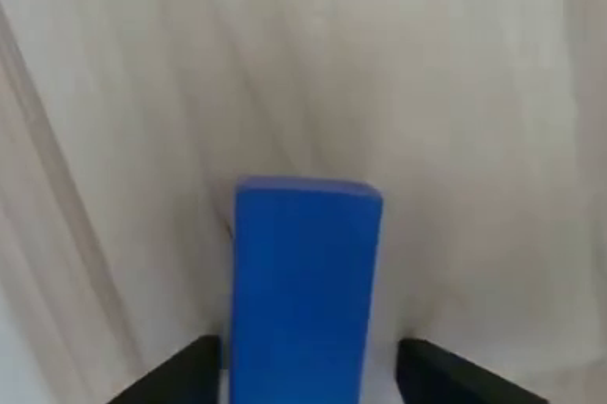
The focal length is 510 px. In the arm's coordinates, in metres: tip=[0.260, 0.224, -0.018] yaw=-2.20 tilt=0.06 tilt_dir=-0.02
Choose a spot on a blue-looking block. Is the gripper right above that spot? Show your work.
Blue-looking block: at (305, 261)
Where the gripper would land: (321, 357)
Error right in the image: about -0.004 m
Error up in the image: about 0.026 m
Image right, in the arm's axes = (cos(yaw), sin(yaw)) = (cos(-2.20), sin(-2.20)) = (-0.589, -0.808)
Image up, in the arm's axes = (-sin(yaw), cos(yaw)) = (0.808, -0.589)
Move = error right * image right + error up * image up = -0.004 * (-0.589, -0.808) + 0.026 * (0.808, -0.589) = (0.023, -0.012) m
New position = tip + move = (0.260, 0.224) + (0.023, -0.012) = (0.283, 0.212) m
Length of the move = sqrt(0.023^2 + (-0.012)^2) = 0.026 m
Lined up (within 0.02 m)? 0.026 >= 0.02, so no
